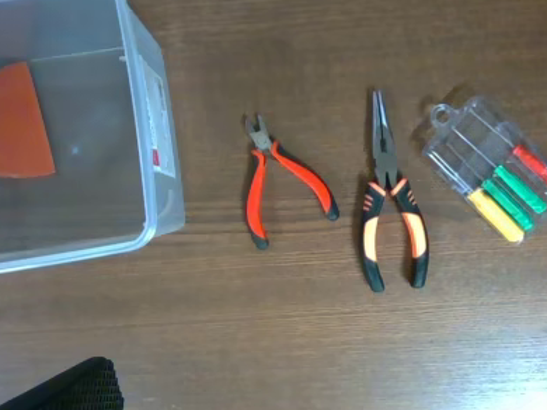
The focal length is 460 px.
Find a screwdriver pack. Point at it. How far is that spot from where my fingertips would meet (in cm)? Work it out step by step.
Where the fingertips would meet: at (335, 383), depth: about 9.5 cm
Screwdriver pack: at (491, 166), depth: about 38.8 cm
Ahead = object depth - fingertip depth = 38.8 - 9.5 = 29.3 cm
Right of the fingertips: about 13.2 cm
Down from the fingertips: about -7.7 cm
Distance = sqrt(ahead^2 + right^2 + down^2) = sqrt(29.3^2 + 13.2^2 + (-7.7)^2) = 33.0 cm
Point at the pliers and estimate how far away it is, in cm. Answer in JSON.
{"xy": [264, 142], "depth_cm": 38.5}
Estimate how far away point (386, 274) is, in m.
0.39
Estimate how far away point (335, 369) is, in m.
0.39
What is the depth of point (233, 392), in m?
0.39
